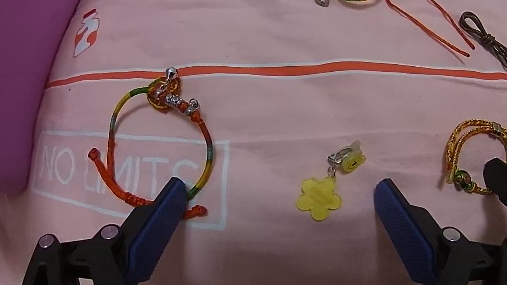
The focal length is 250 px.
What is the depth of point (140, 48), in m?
0.148
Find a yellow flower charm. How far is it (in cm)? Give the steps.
Position in the image: (318, 197)
Opposite edges: (296, 201), (339, 197)
Apparent size = sqrt((339 - 296)^2 + (201 - 197)^2) = 43 px
Real size ≈ 2.0 cm
Distance from the camera = focal length * real size / apparent size = 250 * 2.0 / 43 = 11.6 cm
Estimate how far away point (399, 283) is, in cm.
9.3
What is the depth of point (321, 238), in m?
0.105
